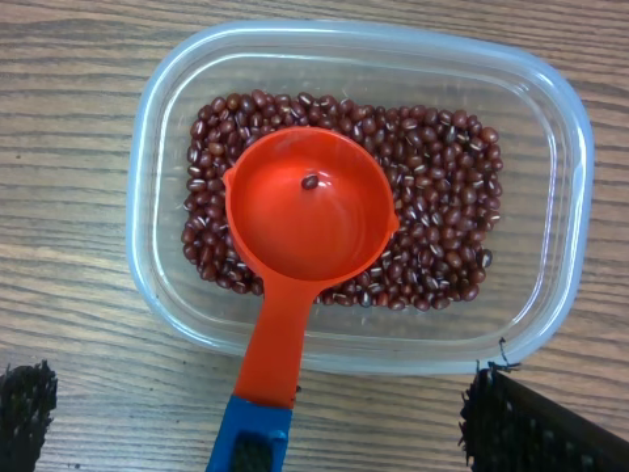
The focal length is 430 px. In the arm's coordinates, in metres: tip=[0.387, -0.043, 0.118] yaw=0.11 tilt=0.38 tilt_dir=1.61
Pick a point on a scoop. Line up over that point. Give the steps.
Scoop: pixel (305, 215)
Where the gripper would land: (260, 330)
Offset right in the picture: about 0.018 m
Offset up in the picture: about 0.039 m
Picture right, in the arm's axes = (cos(yaw), sin(yaw)) = (cos(0.11), sin(0.11)) = (0.994, 0.110)
Picture up, in the arm's axes = (-sin(yaw), cos(yaw)) = (-0.110, 0.994)
Move = offset right * picture right + offset up * picture up = 0.018 * (0.994, 0.110) + 0.039 * (-0.110, 0.994) = (0.014, 0.041) m
Target = tip + move = (0.387, -0.043) + (0.014, 0.041) = (0.401, -0.002) m
Length of the move = sqrt(0.014^2 + 0.041^2) = 0.043 m
Already lined up (within 0.02 m)? 0.043 >= 0.02, so no
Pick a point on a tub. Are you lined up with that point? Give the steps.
Tub: pixel (156, 131)
Where the gripper would land: (260, 330)
Offset right in the picture: about -0.036 m
Offset up in the picture: about 0.068 m
Picture right, in the arm's axes = (cos(yaw), sin(yaw)) = (cos(0.11), sin(0.11)) = (0.994, 0.110)
Picture up, in the arm's axes = (-sin(yaw), cos(yaw)) = (-0.110, 0.994)
Move = offset right * picture right + offset up * picture up = -0.036 * (0.994, 0.110) + 0.068 * (-0.110, 0.994) = (-0.043, 0.064) m
Target = tip + move = (0.387, -0.043) + (-0.043, 0.064) = (0.344, 0.021) m
Length of the move = sqrt((-0.043)^2 + 0.064^2) = 0.077 m
Lined up (within 0.02 m)? 0.077 >= 0.02, so no
